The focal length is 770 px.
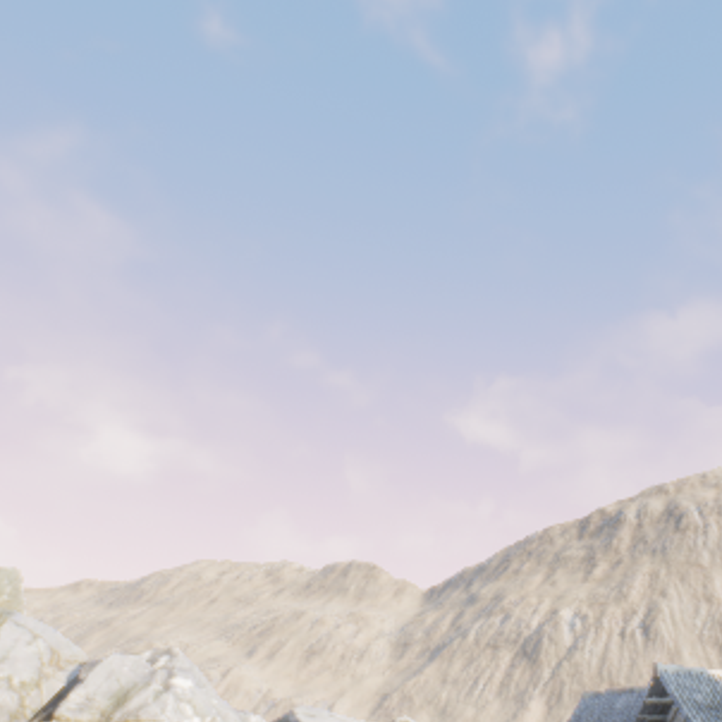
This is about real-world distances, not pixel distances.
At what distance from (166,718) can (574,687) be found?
62.4 m

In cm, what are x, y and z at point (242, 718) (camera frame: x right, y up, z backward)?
(-374, -1261, -2787)

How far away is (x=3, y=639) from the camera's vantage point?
92.8 feet

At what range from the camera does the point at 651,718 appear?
57.0 ft

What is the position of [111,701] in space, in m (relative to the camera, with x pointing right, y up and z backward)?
(-7.64, -11.14, -26.67)

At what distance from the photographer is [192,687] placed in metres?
27.8

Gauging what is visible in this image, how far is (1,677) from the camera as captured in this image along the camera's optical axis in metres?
27.2

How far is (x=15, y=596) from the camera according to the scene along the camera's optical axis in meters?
34.9

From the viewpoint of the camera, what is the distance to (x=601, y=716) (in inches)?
885

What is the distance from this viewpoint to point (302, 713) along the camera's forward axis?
130 ft

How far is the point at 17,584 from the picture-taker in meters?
35.2

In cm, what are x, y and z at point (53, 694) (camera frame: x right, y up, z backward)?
(-993, -1146, -2842)

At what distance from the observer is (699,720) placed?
15.8m
